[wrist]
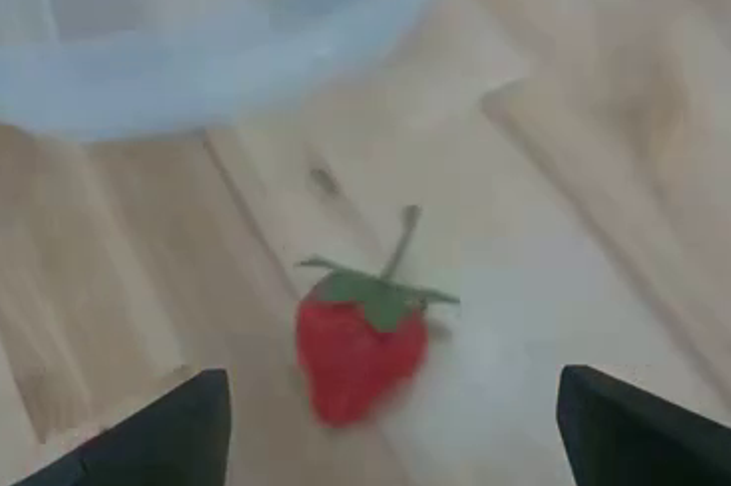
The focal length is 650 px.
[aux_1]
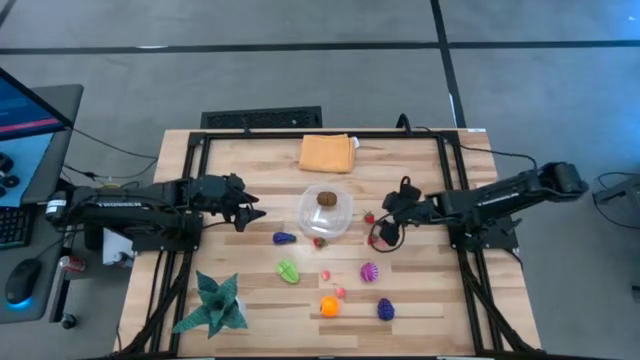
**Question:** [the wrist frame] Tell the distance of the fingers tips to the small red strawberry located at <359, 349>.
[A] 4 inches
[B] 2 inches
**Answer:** B

